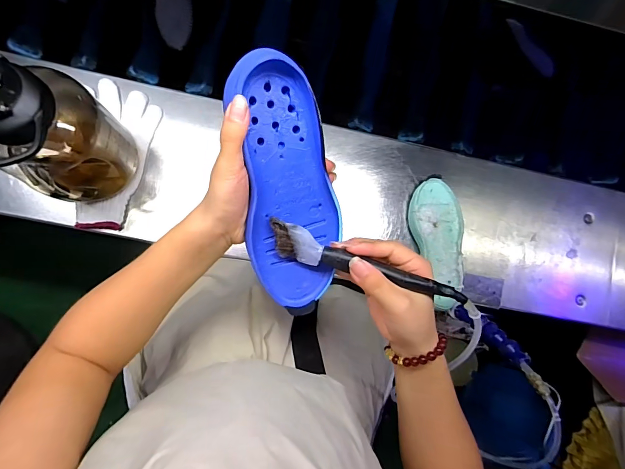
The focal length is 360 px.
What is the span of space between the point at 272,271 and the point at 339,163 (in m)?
0.297

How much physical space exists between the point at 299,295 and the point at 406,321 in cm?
9.9

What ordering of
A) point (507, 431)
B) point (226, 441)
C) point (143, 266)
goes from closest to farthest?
1. point (226, 441)
2. point (143, 266)
3. point (507, 431)

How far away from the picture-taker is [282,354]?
417 millimetres

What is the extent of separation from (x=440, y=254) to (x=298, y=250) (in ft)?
1.040

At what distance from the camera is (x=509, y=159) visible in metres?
0.666

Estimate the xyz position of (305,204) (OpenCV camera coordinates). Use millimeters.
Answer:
(-6, -27, 326)

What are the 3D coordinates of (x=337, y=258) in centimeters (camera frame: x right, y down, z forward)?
(2.1, 2.0, 30.9)

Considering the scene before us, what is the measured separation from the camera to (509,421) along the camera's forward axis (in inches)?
43.59

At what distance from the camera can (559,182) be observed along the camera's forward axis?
0.629 m

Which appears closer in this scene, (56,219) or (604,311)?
(56,219)

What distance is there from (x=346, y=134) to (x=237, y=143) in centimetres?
33.8

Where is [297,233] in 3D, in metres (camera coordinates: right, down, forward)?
(-0.013, -0.001, 0.311)

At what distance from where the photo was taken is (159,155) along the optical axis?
1.830 feet

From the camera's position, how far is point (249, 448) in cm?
21.3

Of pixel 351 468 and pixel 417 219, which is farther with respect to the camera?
pixel 417 219

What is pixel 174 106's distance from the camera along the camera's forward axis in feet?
1.814

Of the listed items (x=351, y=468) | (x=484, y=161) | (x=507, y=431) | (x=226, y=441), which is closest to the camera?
(x=226, y=441)

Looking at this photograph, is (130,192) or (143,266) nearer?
(143,266)

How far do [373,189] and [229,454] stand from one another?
453 mm

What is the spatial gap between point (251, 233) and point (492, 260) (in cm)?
45.1

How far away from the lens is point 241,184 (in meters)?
0.288

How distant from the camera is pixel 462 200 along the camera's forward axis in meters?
0.594
